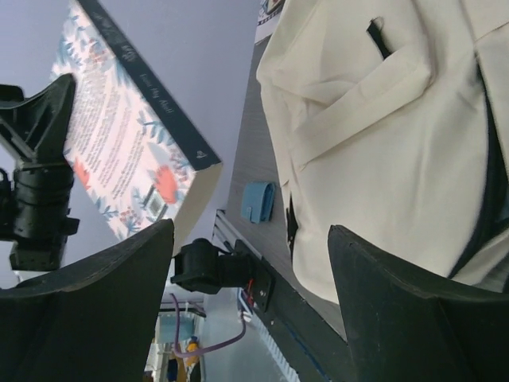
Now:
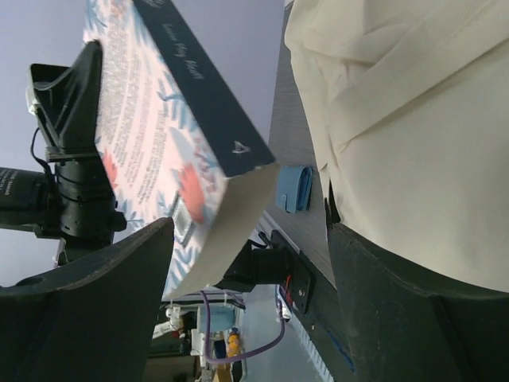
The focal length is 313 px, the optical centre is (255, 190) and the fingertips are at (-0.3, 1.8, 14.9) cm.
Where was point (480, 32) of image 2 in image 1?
[395, 95]
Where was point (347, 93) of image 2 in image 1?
[307, 125]
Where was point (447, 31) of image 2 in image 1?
[377, 90]
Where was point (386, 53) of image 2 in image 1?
[337, 100]
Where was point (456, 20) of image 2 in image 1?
[381, 85]
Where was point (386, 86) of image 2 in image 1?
[336, 123]
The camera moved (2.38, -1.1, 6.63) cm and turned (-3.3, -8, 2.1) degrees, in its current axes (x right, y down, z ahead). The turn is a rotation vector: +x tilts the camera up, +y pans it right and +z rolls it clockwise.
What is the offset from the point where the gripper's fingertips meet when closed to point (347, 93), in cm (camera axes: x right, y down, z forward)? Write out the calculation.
Match in image 1: (307, 125)
Lens distortion: small
Without the rotation = (307, 125) rotated by (3.3, 8, -2.1) degrees = (351, 101)
Parallax in y = 101 - 93 = 8 px, too small to triangulate
Estimated depth ≈ 28.5 cm
Right of the camera = (x - centre x) * depth / focal length = (347 - 255) * 28.5 / 313 = 8.4 cm
Down from the camera = (y - centre y) * depth / focal length = (93 - 190) * 28.5 / 313 = -8.8 cm
From the fingertips = (right, down, depth) - fingertips = (8.4, -8.8, 28.5) - (-0.3, 1.8, 14.9) = (8.7, -10.6, 13.6) cm
Is that point where the fingertips would close? no
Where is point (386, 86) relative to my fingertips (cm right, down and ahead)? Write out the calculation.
Match in image 1: (336, 123)
Lens distortion: small, but the shift is too small to rely on once the turn is undone
Estimated depth ≈ 23.9 cm
Right of the camera ≈ 10.1 cm
Down from the camera ≈ -8.1 cm
From the fingertips = (right, down, depth) - fingertips = (10.1, -8.1, 23.9) - (-0.3, 1.8, 14.9) = (10.4, -9.9, 9.0) cm
Is that point where the fingertips would close? no
